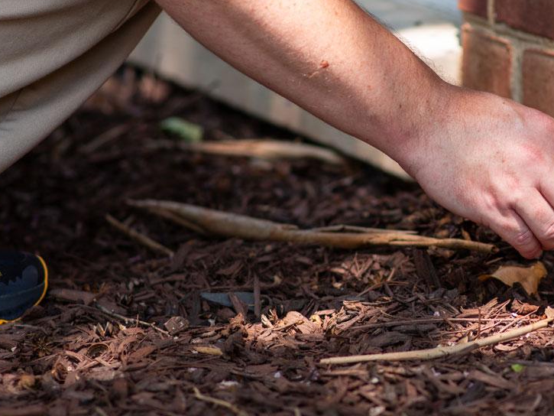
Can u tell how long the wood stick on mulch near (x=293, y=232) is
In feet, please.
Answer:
1.2 feet.
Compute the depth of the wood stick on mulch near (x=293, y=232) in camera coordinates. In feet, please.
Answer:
6.4 feet.
